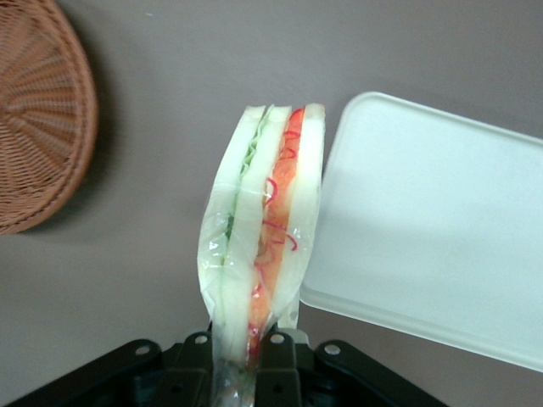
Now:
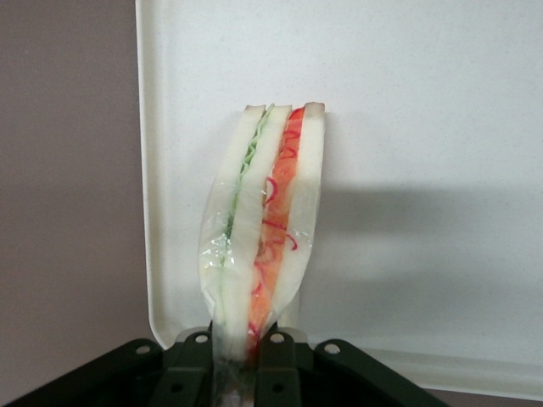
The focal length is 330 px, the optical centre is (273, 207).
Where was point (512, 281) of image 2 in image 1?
[487, 291]
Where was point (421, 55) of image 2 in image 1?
[472, 170]
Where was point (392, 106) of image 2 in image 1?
[452, 191]
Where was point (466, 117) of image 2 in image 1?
[485, 205]
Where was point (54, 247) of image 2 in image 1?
hidden
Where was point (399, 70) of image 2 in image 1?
[460, 175]
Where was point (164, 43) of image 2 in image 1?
[346, 131]
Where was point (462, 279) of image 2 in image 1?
[463, 285]
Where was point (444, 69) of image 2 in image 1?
[481, 180]
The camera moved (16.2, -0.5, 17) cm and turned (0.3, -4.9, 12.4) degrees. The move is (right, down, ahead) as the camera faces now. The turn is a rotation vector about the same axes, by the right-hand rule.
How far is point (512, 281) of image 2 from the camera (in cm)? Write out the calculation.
Same point in image 1: (487, 291)
Lens distortion: small
Without the rotation = (487, 291) rotated by (-0.3, 4.9, -12.4) degrees = (544, 244)
Disparity in y = 244 − 281 = -37 px
Pixels from centre = 244 − 207 = 37 px
Depth = (focal length × move down − pixels from centre × move ahead) / disparity = (330 × (-0.5) − 37 × 17) / (-37) = (-165 − 629) / (-37) = -794 / (-37) = 21.5 cm
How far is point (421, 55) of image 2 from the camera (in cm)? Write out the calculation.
Same point in image 1: (472, 170)
Lens distortion: small
Without the rotation = (472, 170) rotated by (-0.3, 4.9, -12.4) degrees = (499, 122)
Disparity in x = 499 − 421 = 78 px
Pixels from centre = 499 − 273 = 226 px
Depth = (focal length × move right − pixels from centre × move ahead) / disparity = (330 × 16.2 − 226 × 17) / 78 = (5346 − 3842) / 78 = 1504 / 78 = 19.3 cm
